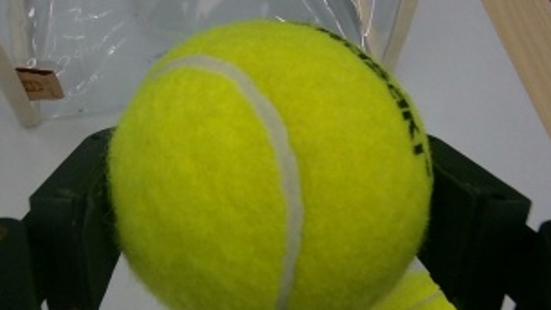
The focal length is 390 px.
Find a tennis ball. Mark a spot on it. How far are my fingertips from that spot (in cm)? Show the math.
Where the fingertips would meet: at (257, 152), depth ≈ 11.2 cm
Tennis ball: at (270, 166), depth ≈ 5.9 cm
Ahead = object depth − fingertip depth = 5.9 − 11.2 = -5.3 cm
Right of the fingertips ≈ -0.2 cm
Down from the fingertips ≈ -0.1 cm
Straight-line distance = √(ahead² + right² + down²) = √((-5.3)² + (-0.2)² + (-0.1)²) = 5.3 cm
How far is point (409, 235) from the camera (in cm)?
6.6
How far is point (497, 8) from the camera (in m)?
0.346
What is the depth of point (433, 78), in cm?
29.0
